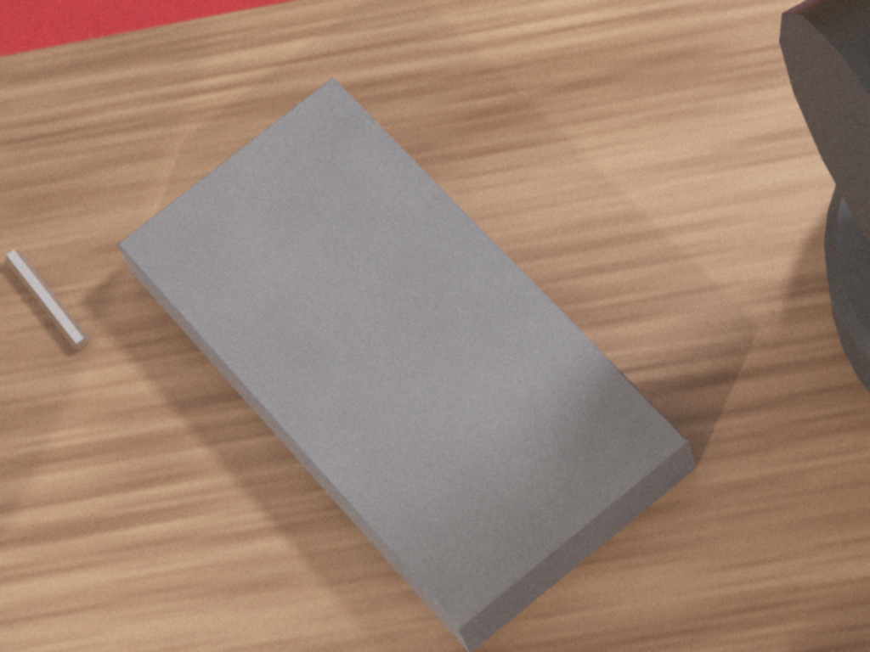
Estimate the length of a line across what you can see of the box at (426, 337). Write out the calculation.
Real span ≈ 9.3 cm
Opposite edges: (294, 455), (513, 261)
Span in pixels = √((513 - 294)² + (455 - 261)²) = 293 px
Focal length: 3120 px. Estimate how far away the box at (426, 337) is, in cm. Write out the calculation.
Distance from the camera = focal length × real span / span in pixels = 3120 × 9.3 / 293 = 99.0 cm
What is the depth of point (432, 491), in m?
0.960
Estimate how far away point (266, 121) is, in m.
1.060
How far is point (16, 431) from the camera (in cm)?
102.2
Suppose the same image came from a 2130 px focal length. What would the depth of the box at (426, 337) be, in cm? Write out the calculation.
Distance from the camera = focal length × real span / span in pixels = 2130 × 9.3 / 293 = 67.6 cm
